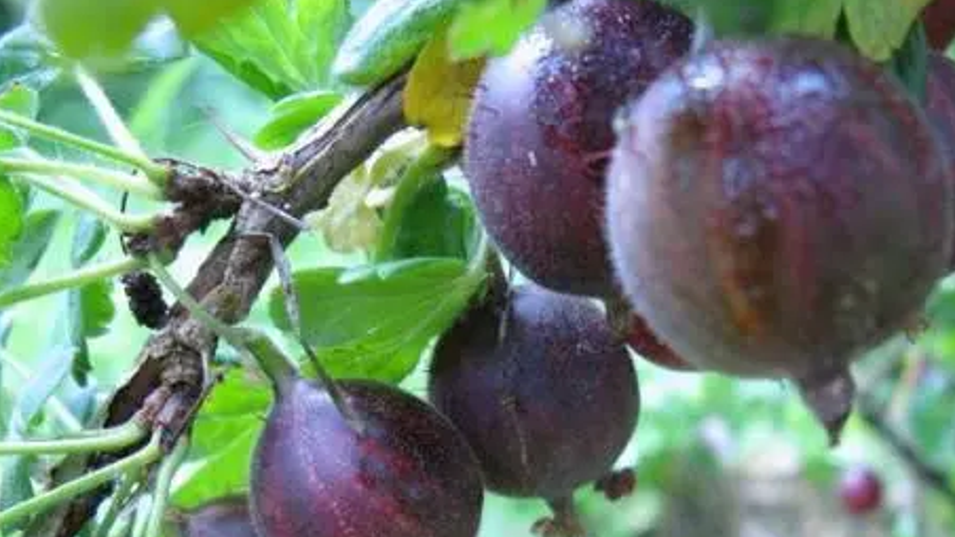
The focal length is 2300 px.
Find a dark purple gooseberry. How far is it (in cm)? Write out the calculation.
Position in the image: (780, 212)
Opposite edges: (721, 43), (835, 436)
Apparent span = sqrt((835 - 721)^2 + (436 - 43)^2) = 409 px
Physical span ≈ 2.7 cm
Depth = focal length * physical span / apparent span = 2300 * 2.7 / 409 = 15.2 cm
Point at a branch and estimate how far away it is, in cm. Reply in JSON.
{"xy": [182, 341], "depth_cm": 19.8}
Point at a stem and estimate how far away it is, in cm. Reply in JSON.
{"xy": [26, 512], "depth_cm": 19.5}
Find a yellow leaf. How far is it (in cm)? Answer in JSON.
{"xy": [440, 91], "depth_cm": 19.0}
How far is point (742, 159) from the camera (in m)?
0.152
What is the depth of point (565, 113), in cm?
17.0
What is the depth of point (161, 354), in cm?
19.9
